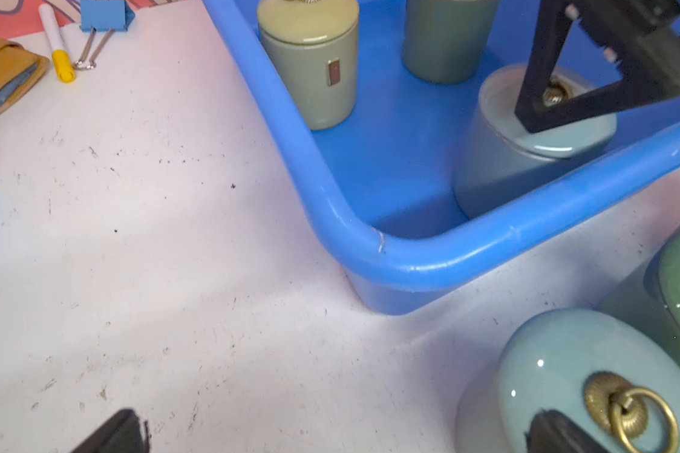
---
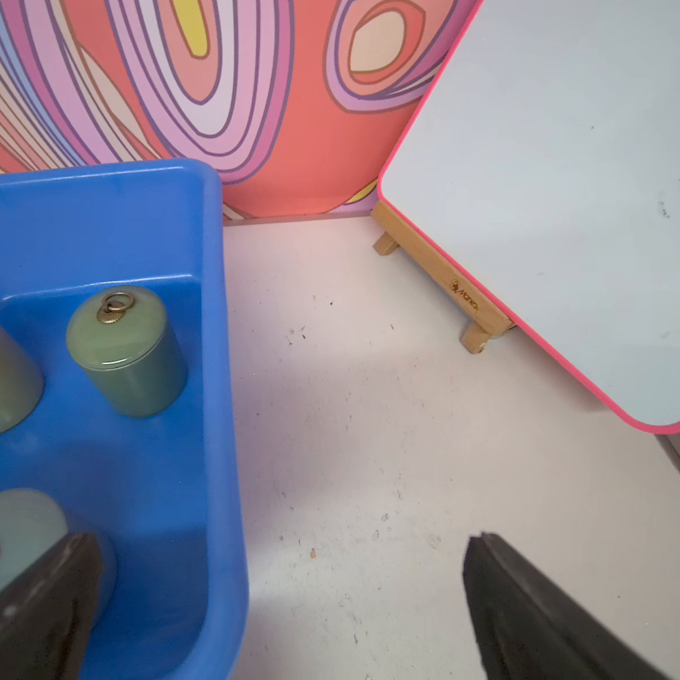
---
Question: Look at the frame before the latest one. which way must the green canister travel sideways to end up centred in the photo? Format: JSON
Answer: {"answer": "left"}

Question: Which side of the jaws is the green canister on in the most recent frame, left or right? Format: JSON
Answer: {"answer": "left"}

